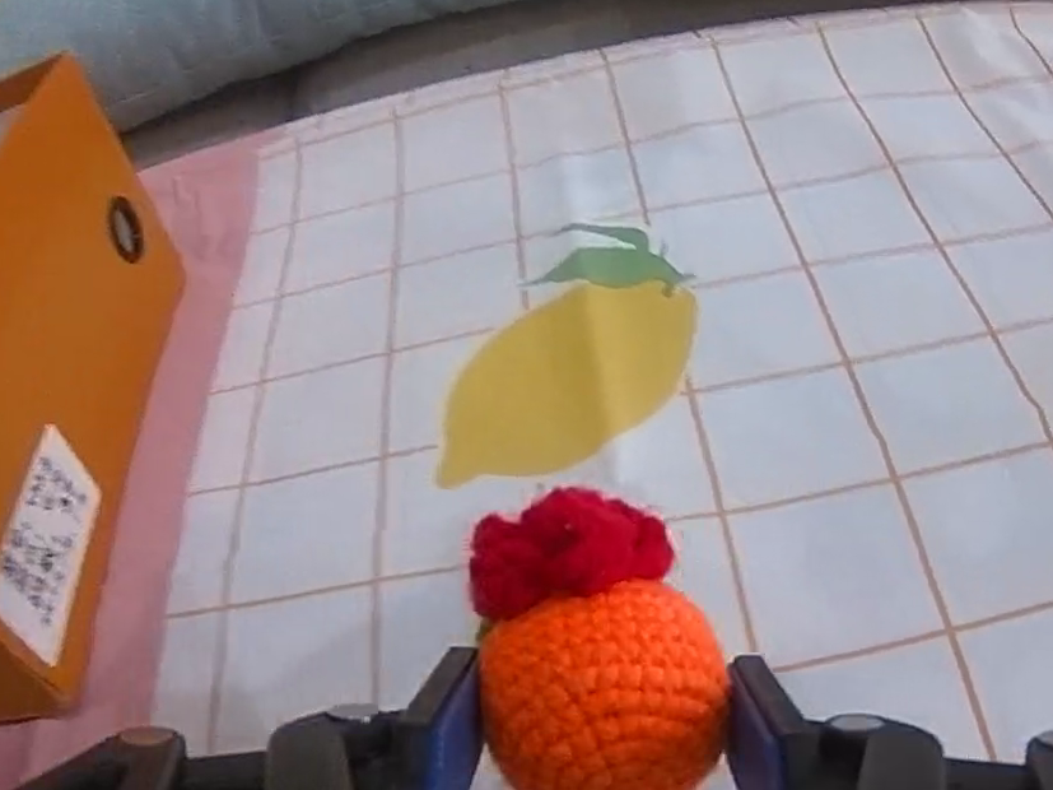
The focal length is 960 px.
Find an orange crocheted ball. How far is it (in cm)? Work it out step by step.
Pixel: (605, 682)
Endpoints: (480, 664), (717, 648)
Apparent span = sqrt((717 - 480)**2 + (664 - 648)**2) = 238 px
True span ~ 3.3 cm
Distance = focal length * true span / apparent span = 960 * 3.3 / 238 = 13.3 cm
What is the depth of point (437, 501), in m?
0.28
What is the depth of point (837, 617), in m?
0.23
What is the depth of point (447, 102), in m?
0.41
